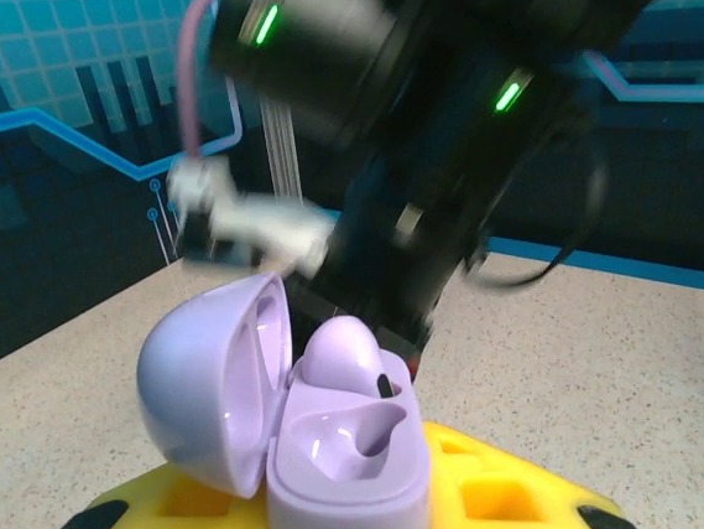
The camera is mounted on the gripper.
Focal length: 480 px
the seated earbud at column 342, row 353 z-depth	7.4 centimetres
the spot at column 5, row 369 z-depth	54.5 centimetres
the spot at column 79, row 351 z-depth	56.4 centimetres
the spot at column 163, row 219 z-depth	72.9 centimetres
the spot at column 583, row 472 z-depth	36.6 centimetres
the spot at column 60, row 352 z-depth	56.5 centimetres
